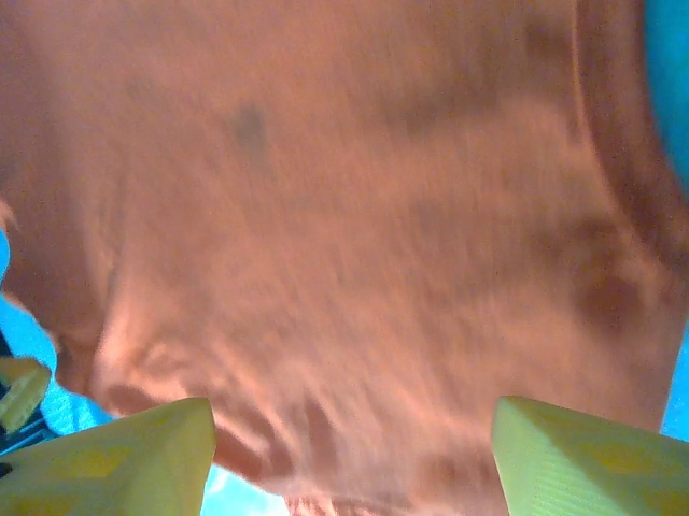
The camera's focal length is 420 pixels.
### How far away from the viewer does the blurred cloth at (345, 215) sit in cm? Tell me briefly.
The distance between the lens and the blurred cloth at (345, 215) is 16.7 centimeters.

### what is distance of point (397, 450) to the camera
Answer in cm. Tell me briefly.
The z-distance from the camera to point (397, 450) is 19.8 centimeters.

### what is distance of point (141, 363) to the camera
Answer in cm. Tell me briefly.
The camera is separated from point (141, 363) by 34.9 centimeters.

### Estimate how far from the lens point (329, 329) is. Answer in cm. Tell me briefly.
The depth of point (329, 329) is 19.5 centimeters.

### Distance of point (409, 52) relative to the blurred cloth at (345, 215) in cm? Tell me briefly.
The straight-line distance between the blurred cloth at (345, 215) and point (409, 52) is 6.3 centimeters.

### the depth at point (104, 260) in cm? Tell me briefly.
Point (104, 260) lies at roughly 31.9 centimeters from the camera.

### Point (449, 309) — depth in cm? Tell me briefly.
The range from the camera to point (449, 309) is 15.3 centimeters.

